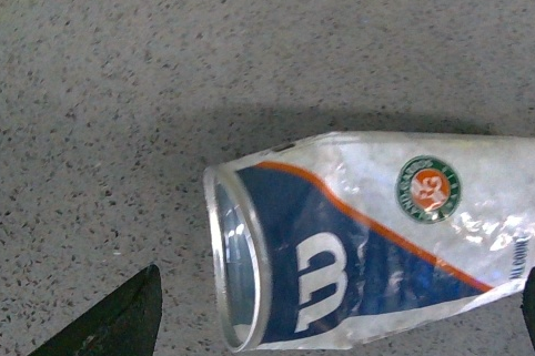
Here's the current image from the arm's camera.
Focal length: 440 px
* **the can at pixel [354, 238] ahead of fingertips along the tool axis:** 2.5 inches
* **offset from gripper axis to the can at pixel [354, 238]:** 0.5 inches right, then 1.3 inches down
